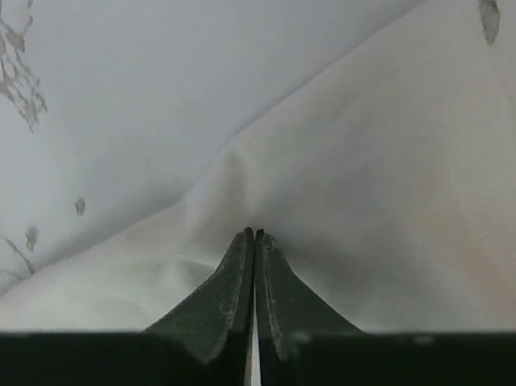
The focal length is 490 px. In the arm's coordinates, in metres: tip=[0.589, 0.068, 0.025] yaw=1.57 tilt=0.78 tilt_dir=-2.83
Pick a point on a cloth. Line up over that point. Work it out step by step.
Cloth: at (407, 193)
Spot straight below the gripper: (260, 239)
Offset right in the image ≈ 0.044 m
Offset up in the image ≈ 0.017 m
Image right, in the arm's axes = (cos(yaw), sin(yaw)) = (cos(1.57), sin(1.57)) = (0.001, 1.000)
Image up, in the arm's axes = (-sin(yaw), cos(yaw)) = (-1.000, 0.001)
Move = offset right · image right + offset up · image up = 0.044 · (0.001, 1.000) + 0.017 · (-1.000, 0.001) = (-0.017, 0.044) m
New position = tip + move = (0.589, 0.068) + (-0.017, 0.044) = (0.572, 0.112) m
Distance to move = √((-0.017)² + 0.044²) = 0.047 m
Lined up before moving (within 0.02 m)? 0.047 ≥ 0.02, so no
